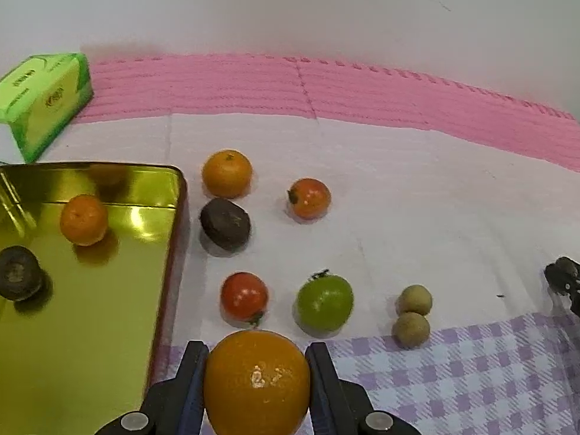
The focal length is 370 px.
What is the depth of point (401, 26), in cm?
40.9
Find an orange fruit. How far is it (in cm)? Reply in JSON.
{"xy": [254, 373], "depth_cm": 9.7}
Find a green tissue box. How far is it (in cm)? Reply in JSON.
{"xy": [22, 113], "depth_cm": 27.0}
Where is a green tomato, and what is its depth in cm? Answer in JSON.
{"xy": [323, 301], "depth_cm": 22.2}
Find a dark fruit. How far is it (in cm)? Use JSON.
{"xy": [15, 270], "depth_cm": 21.8}
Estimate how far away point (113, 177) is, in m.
0.256
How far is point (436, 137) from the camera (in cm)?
38.5
